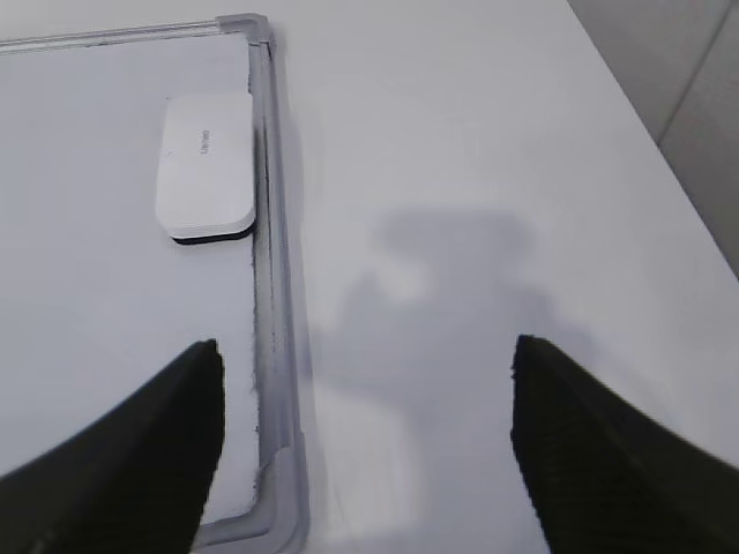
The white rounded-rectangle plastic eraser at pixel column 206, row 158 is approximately 6.1 centimeters in width.
